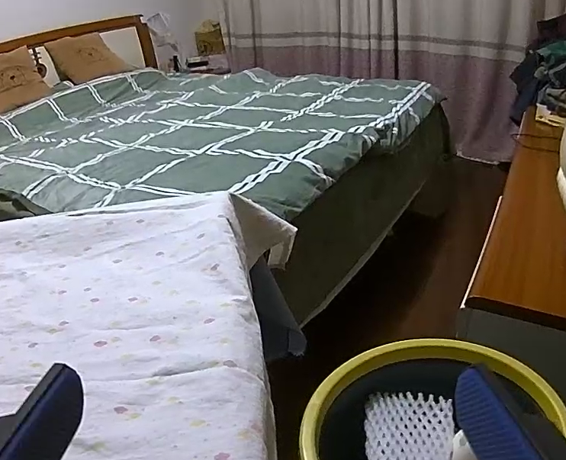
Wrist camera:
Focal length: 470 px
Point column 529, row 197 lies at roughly 103.1 centimetres from the camera.
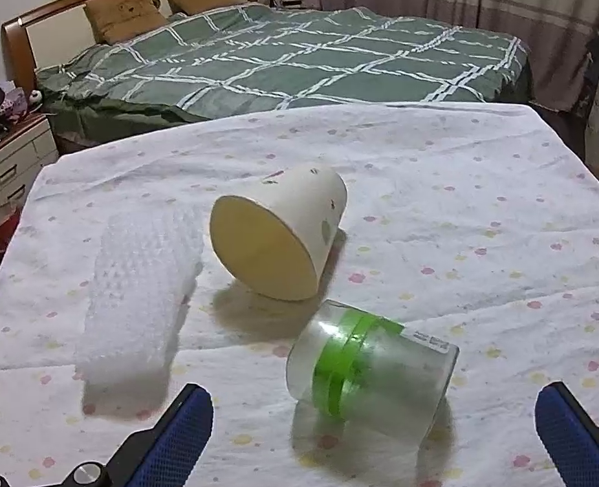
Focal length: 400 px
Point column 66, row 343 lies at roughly 24.3 centimetres from the camera.
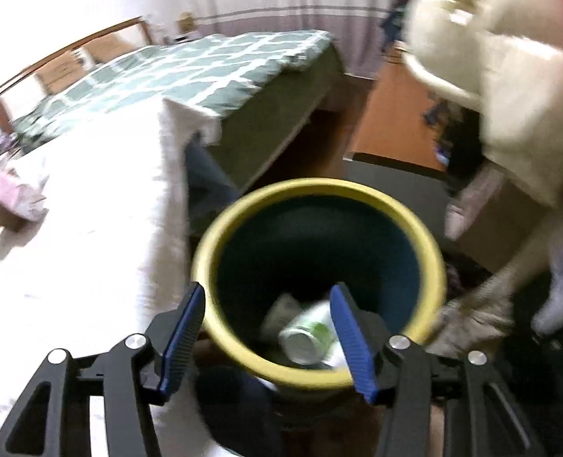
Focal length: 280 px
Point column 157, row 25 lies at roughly 239.7 centimetres from the camera.
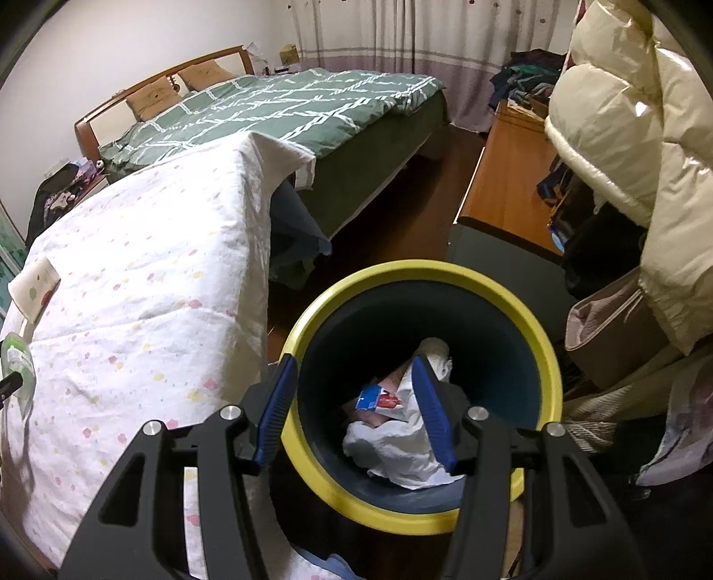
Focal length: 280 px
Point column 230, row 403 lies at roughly 15.6 centimetres from the camera.
